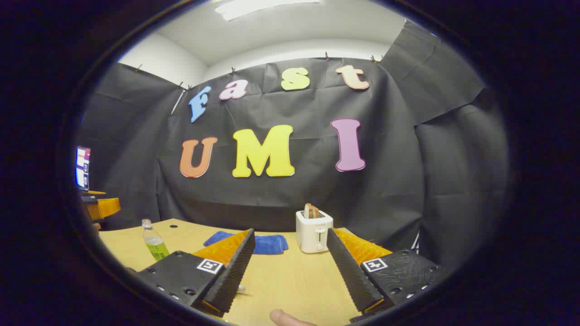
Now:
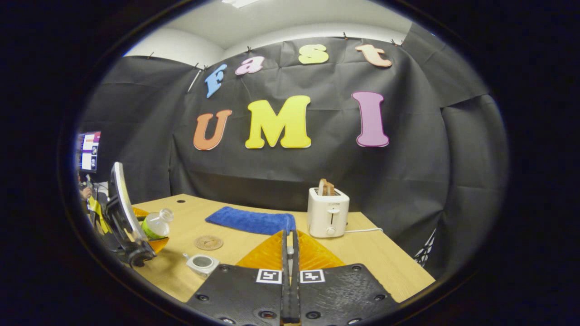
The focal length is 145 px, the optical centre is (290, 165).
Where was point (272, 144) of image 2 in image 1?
[258, 173]
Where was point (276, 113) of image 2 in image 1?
[261, 143]
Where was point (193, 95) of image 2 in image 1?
[177, 118]
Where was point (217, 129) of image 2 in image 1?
[204, 157]
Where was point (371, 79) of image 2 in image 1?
[349, 103]
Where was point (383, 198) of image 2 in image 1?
[364, 214]
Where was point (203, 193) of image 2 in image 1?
[192, 217]
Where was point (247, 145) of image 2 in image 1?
[234, 174]
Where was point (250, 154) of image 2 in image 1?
[238, 182]
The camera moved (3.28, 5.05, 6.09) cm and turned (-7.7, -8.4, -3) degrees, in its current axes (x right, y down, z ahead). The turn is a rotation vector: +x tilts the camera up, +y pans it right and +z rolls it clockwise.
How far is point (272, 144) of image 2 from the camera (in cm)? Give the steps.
Match in image 1: (258, 173)
Lens distortion: small
Corrected for the turn = (258, 173) rotated by (7.7, 8.4, 3) degrees = (280, 152)
Shift in x = 280 - 272 = 8 px, too small to triangulate
Depth by eye ≈ 70.6 cm
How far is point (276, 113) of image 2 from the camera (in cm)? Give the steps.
Match in image 1: (261, 143)
Lens distortion: too large to triangulate
Depth by eye ≈ 70.8 cm
